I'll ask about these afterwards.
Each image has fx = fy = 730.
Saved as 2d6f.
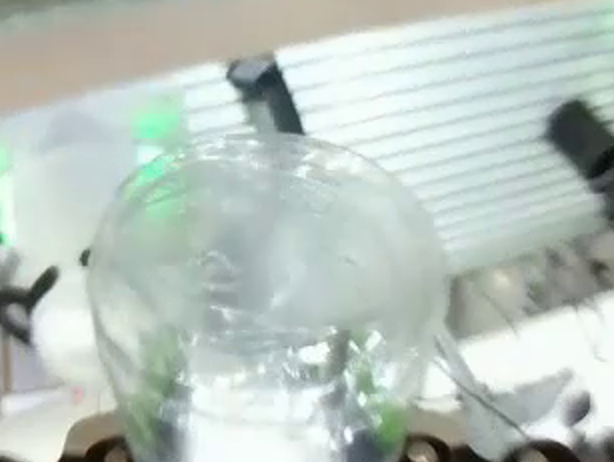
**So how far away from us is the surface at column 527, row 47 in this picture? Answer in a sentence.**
In camera coordinates, the surface at column 527, row 47 has a depth of 80.9 cm.

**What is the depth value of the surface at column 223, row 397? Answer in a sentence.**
The distance between the lens and the surface at column 223, row 397 is 9.5 cm.

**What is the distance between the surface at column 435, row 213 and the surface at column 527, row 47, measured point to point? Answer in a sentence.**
The vector from the surface at column 435, row 213 to the surface at column 527, row 47 has a length of 25.5 cm.

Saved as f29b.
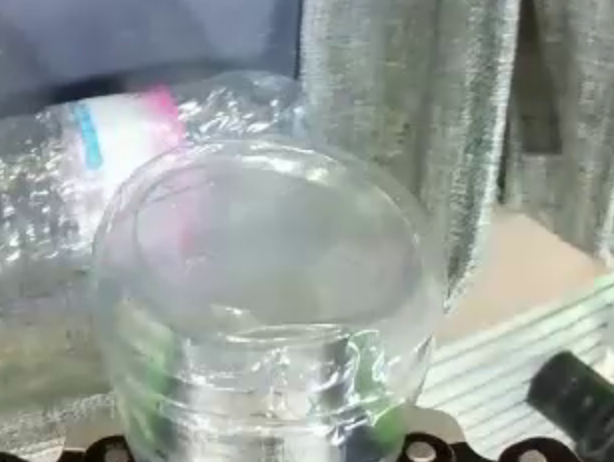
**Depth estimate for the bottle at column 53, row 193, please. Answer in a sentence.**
From the lens, the bottle at column 53, row 193 is about 20.4 cm away.

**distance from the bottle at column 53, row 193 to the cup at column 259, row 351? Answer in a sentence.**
The straight-line distance between the bottle at column 53, row 193 and the cup at column 259, row 351 is 13.2 cm.

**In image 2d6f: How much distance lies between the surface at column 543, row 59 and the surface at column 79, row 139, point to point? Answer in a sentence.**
The distance from the surface at column 543, row 59 to the surface at column 79, row 139 is 54.5 cm.

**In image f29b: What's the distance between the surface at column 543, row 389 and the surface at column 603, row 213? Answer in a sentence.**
The surface at column 543, row 389 and the surface at column 603, row 213 sit about 53.8 cm from each other.

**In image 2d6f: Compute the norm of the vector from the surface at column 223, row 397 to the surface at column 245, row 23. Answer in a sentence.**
The surface at column 245, row 23 lies at a distance from the surface at column 223, row 397 of about 45.2 cm.

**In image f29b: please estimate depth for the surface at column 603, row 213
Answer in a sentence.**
The distance from the camera to the surface at column 603, row 213 is 31.0 cm.

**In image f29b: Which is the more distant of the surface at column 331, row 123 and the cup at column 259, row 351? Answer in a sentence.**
As for the surface at column 331, row 123 and the cup at column 259, row 351, the farther away is the surface at column 331, row 123.

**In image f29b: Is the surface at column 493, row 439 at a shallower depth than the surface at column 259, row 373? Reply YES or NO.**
NO.

